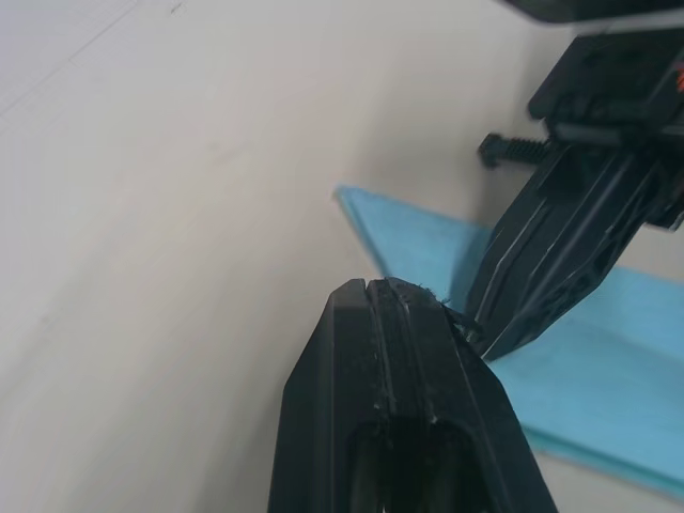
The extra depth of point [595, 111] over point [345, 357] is 1.9in.
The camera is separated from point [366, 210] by 6.0in.
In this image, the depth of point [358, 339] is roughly 2.6in.
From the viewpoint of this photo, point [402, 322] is 2.7in away.
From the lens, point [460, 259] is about 5.5in away.
